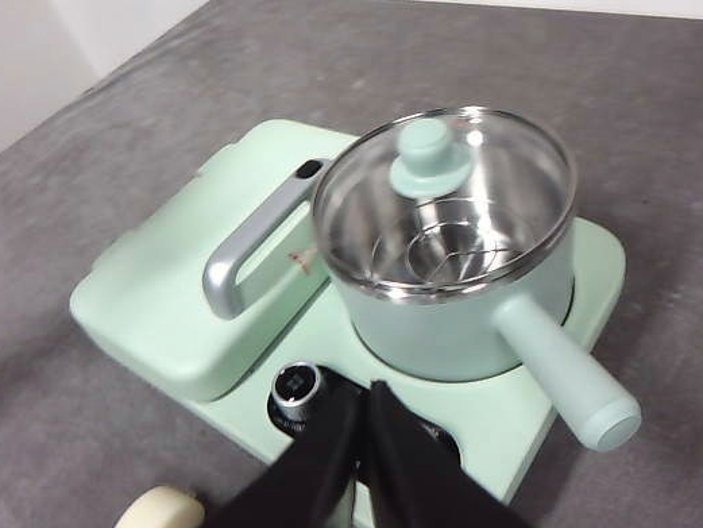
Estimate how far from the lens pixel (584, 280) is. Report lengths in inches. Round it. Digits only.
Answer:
16
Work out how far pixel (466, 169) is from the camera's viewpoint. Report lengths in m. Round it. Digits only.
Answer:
0.34
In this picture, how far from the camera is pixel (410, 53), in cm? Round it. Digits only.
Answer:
75
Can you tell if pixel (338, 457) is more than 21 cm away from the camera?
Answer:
No
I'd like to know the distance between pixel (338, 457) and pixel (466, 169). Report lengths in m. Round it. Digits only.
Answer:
0.27
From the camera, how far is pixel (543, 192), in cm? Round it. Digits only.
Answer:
36
